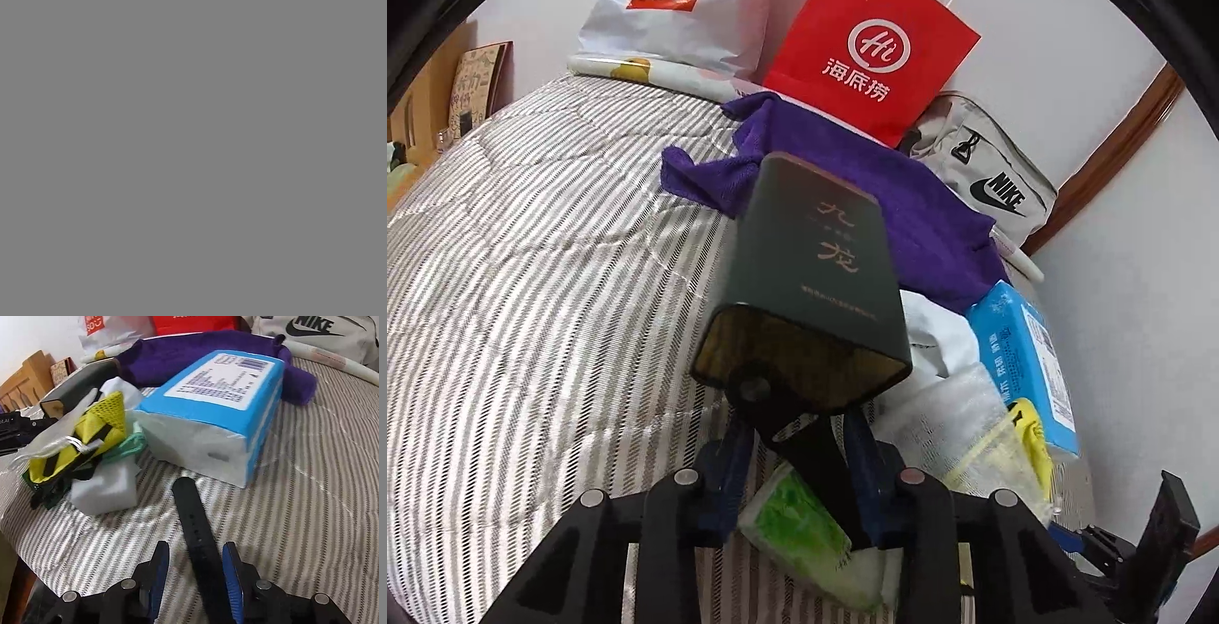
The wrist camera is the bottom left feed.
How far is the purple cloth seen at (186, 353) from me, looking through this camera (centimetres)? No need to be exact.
38
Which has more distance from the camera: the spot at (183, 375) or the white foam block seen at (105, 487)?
spot at (183, 375)
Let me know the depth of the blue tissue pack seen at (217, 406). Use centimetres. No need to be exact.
12
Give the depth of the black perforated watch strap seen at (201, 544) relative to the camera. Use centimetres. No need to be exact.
13
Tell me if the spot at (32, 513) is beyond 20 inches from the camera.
no
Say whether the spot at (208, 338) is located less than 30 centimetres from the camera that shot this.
no
